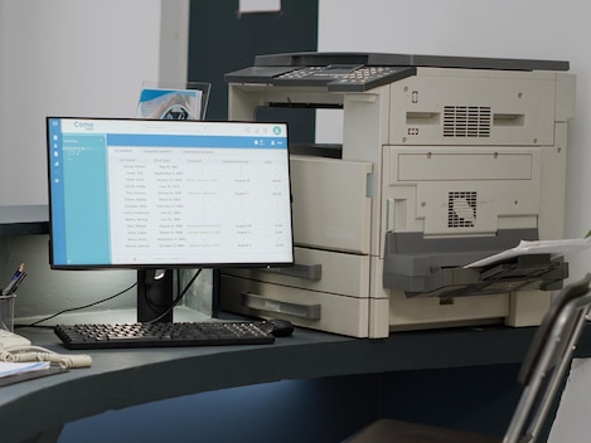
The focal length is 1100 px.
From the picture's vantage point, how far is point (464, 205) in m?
2.36

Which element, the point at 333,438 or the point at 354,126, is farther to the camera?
the point at 333,438

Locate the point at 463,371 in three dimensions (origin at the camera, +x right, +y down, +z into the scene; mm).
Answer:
(432, 389, 2833)

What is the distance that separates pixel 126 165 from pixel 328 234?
0.45 meters

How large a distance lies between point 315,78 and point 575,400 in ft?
3.48

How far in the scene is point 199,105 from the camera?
253cm

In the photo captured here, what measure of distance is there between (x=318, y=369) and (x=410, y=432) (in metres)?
0.24

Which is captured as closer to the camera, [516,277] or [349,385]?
[516,277]

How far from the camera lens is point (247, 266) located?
2318 mm

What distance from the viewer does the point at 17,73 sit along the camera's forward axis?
4702 millimetres

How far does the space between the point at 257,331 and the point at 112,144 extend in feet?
1.57

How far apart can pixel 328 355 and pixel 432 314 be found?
0.28 metres

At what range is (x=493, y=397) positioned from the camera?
110 inches

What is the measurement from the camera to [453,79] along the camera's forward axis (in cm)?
233

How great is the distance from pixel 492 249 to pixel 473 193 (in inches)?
5.2

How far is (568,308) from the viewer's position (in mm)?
1628

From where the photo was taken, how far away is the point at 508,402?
108 inches

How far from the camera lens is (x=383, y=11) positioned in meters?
3.09

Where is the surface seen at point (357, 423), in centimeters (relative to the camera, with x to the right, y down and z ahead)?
(17, 55, 299)

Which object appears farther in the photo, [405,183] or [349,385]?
[349,385]

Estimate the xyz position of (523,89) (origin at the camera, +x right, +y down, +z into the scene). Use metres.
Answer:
(0.51, -0.29, 2.45)
